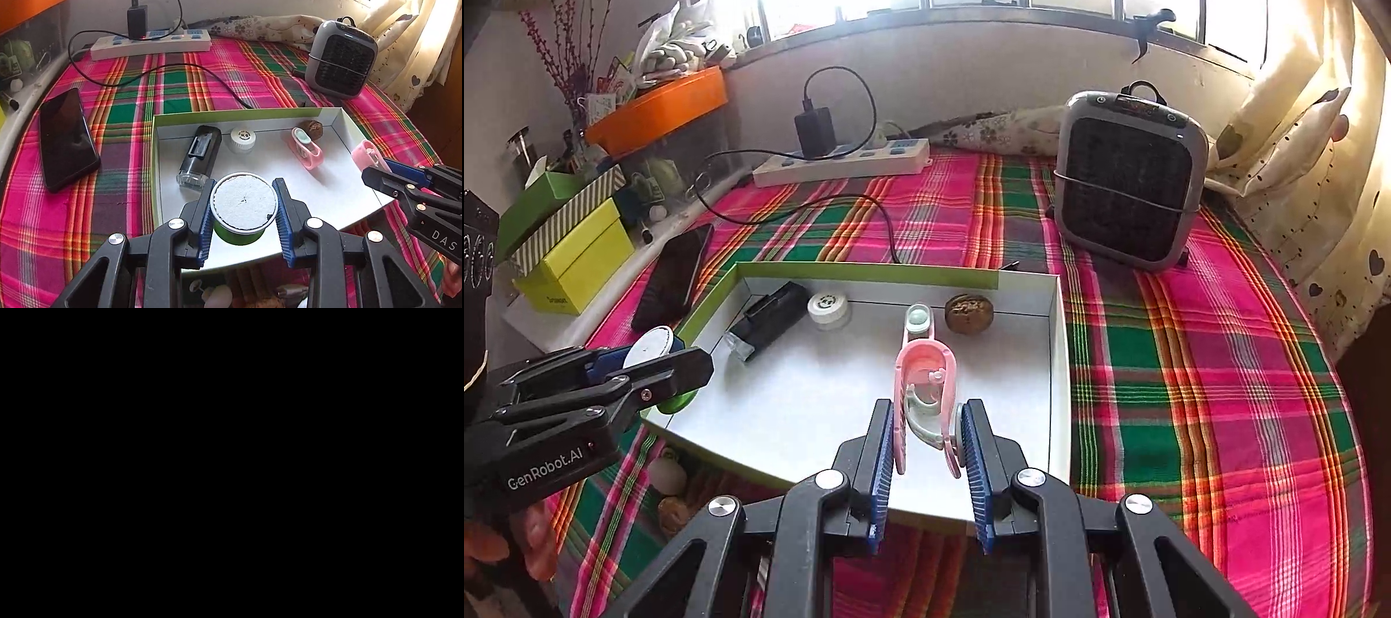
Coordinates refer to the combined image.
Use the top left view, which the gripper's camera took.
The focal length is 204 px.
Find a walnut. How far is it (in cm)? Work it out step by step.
Position in the image: (313, 127)
Edge pixels: (304, 120), (321, 136)
Span in pixels = √((321 − 304)² + (136 − 120)²) = 23 px
Real span ≈ 2.9 cm
Distance = focal length × real span / span in pixels = 204 × 2.9 / 23 = 25.7 cm
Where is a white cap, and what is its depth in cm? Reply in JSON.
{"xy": [243, 139], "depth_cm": 20.9}
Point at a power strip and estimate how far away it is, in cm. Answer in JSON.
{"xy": [151, 43], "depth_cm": 34.2}
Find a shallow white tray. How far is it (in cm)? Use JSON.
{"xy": [345, 119], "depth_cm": 25.6}
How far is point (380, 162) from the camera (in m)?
0.154
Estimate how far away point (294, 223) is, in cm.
7.9
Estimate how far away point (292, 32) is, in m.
0.465
